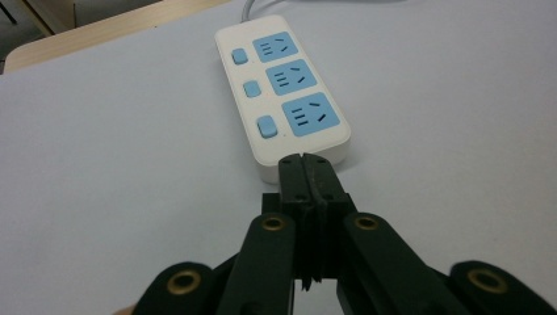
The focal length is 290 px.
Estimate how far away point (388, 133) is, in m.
0.232
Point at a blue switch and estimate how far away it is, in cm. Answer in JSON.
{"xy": [266, 122], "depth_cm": 20.8}
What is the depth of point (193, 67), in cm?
29.5
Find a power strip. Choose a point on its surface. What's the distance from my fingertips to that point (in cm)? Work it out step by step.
Where the fingertips would meet: pixel (302, 176), depth ≈ 11.4 cm
Power strip: pixel (290, 114), depth ≈ 21.0 cm
Forward = object depth - fingertip depth = 21.0 - 11.4 = 9.6 cm
Right of the fingertips ≈ 0.0 cm
Down from the fingertips ≈ -3.9 cm
Total distance = √(forward² + right² + down²) = √(9.6² + 0.0² + (-3.9)²) = 10.4 cm
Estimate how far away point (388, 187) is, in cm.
20.7
